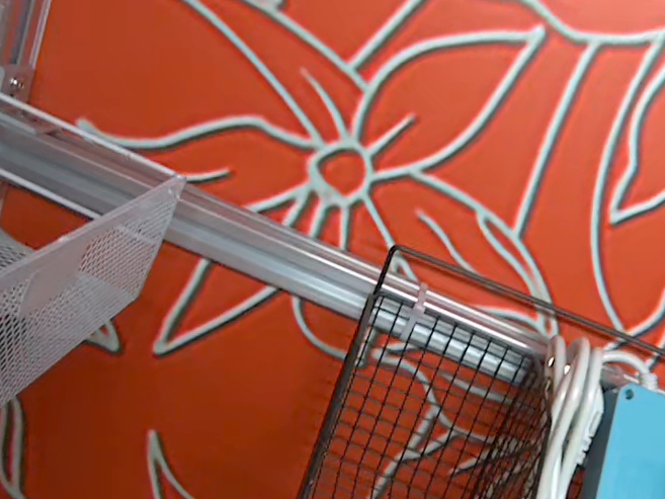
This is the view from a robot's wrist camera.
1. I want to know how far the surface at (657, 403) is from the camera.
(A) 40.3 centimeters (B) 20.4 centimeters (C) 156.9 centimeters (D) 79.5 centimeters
A
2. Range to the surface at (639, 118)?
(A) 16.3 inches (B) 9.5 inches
A
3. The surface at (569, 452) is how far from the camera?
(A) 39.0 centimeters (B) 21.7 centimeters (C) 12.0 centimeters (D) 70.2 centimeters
A
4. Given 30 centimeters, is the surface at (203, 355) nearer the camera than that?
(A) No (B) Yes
A
